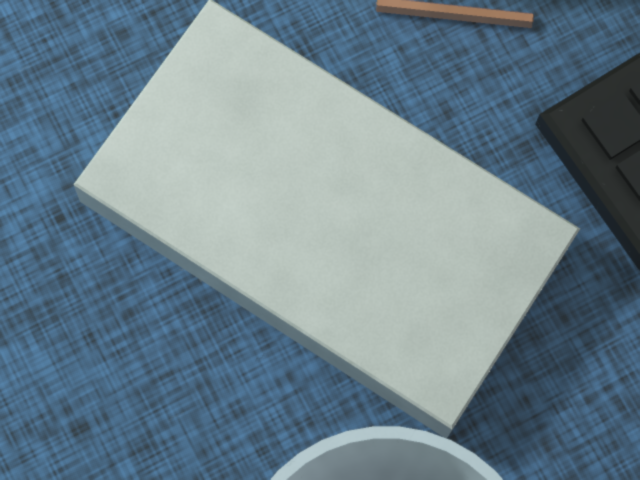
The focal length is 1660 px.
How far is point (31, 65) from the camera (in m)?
0.55
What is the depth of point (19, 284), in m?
0.53
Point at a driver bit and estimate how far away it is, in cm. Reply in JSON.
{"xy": [456, 12], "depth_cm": 55.6}
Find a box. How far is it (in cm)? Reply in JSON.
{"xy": [326, 216], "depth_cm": 51.9}
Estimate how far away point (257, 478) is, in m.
0.52
